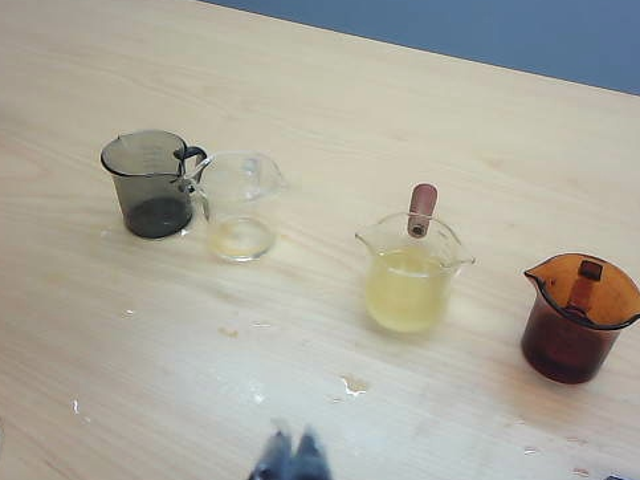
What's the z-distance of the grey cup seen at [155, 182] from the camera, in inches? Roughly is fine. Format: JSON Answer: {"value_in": 17}
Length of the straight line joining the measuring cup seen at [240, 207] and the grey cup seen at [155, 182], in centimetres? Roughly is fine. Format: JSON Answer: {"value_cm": 8}
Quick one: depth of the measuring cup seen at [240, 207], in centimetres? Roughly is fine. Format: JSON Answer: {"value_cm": 49}
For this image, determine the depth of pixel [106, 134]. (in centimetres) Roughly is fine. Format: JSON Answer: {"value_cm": 56}
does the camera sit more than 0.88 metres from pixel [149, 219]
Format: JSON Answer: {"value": false}
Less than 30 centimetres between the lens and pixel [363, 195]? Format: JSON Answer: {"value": false}
